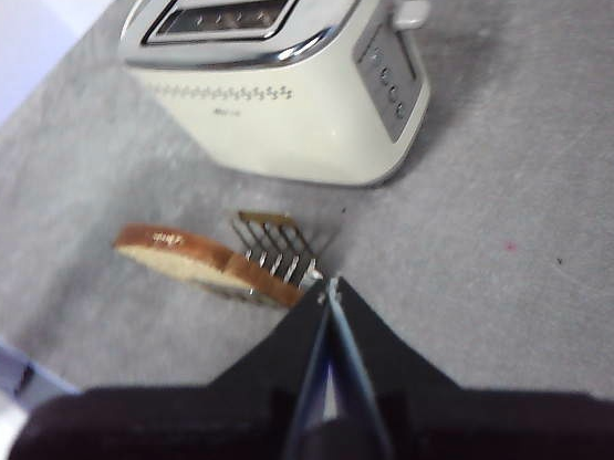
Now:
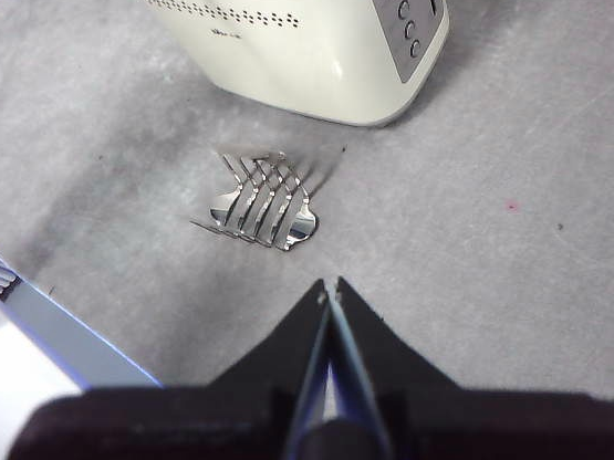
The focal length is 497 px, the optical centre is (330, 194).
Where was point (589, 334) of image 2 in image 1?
[603, 363]
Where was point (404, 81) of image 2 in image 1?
[394, 140]
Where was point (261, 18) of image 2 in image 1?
[257, 93]
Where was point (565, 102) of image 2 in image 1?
[547, 147]
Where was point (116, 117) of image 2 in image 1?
[126, 204]
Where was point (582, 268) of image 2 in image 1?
[586, 298]
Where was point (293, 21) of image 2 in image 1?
[287, 93]
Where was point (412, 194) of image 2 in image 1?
[412, 245]
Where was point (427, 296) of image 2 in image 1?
[438, 343]
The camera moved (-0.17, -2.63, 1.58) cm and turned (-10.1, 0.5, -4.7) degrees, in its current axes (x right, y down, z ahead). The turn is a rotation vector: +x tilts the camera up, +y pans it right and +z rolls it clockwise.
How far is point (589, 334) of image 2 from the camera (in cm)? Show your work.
Match in image 1: (603, 363)
Lens distortion: small
With the camera's turn undone = (603, 363) rotated by (10.1, -0.5, 4.7) degrees = (575, 290)
Parallax in y = 290 − 334 = -44 px
Pixels from centre = 290 − 194 = 96 px
Depth = (focal length × move down − pixels from centre × move ahead) ÷ parallax = (497 × (-2.63) − 96 × 1.58) ÷ (-44) = (-1307.11 − 151.68) ÷ (-44) = -1458.79 ÷ (-44) = 33.2 cm
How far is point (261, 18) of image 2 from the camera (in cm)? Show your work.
Match in image 1: (257, 93)
Lens distortion: small
With the camera's turn undone = (257, 93) rotated by (10.1, -0.5, 4.7) degrees = (261, -9)
Parallax in y = -9 − 18 = -27 px
Pixels from centre = -9 − 194 = -203 px
Depth = (focal length × move down − pixels from centre × move ahead) ÷ parallax = (497 × (-2.63) − (-203) × 1.58) ÷ (-27) = (-1307.11 − (-320.74)) ÷ (-27) = -986.37 ÷ (-27) = 36.5 cm
